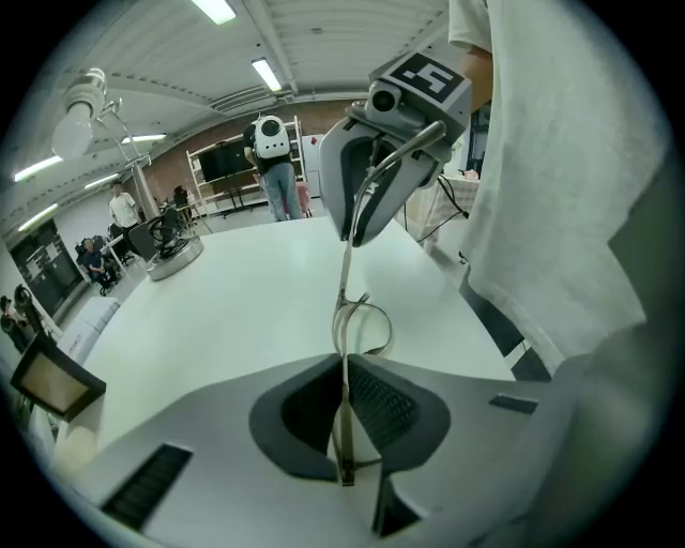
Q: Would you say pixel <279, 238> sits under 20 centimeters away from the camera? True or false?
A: False
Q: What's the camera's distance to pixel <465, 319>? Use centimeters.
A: 13.6 centimeters
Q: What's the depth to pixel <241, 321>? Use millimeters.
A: 155 millimeters
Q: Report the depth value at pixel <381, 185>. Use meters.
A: 0.108 meters
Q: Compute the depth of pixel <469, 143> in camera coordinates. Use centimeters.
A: 271.7 centimeters
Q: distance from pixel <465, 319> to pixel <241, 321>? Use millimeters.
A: 234 millimeters
